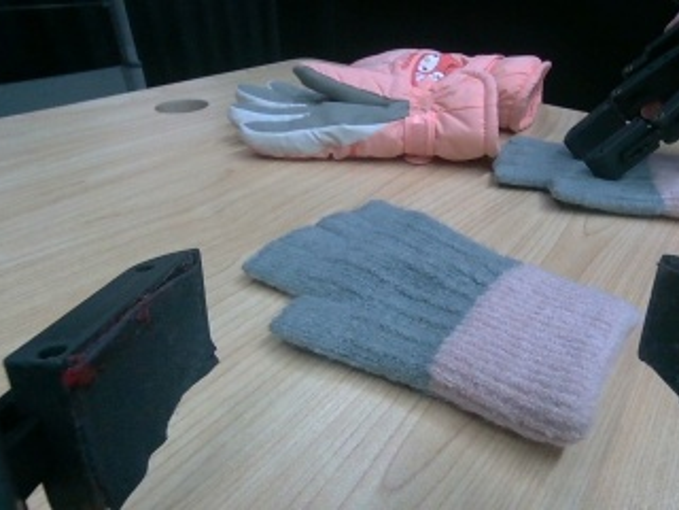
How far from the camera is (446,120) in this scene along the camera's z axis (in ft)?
0.998

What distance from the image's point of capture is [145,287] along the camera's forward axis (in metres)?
0.076

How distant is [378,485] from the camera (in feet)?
0.439

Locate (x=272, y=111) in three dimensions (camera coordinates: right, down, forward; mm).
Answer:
(-50, -109, 355)

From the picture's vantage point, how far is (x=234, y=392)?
16.5cm

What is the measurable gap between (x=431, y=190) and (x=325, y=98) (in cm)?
12.7

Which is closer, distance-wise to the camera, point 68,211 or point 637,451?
point 637,451

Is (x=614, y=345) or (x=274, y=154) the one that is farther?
(x=274, y=154)

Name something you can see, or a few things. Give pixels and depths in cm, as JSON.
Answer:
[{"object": "matching grey glove", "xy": [431, 309], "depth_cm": 17.7}]

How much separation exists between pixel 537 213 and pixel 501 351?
14.7 cm

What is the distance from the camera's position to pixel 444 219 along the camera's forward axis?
0.263 m

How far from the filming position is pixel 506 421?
5.45 inches

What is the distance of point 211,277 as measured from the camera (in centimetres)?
22.2

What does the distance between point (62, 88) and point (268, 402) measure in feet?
5.240

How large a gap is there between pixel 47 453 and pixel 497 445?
125mm

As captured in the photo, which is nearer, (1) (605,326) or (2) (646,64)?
(1) (605,326)

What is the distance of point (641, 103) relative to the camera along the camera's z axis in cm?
29.3

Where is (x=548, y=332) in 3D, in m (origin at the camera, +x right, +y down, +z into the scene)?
(0.072, 0.027, 0.152)
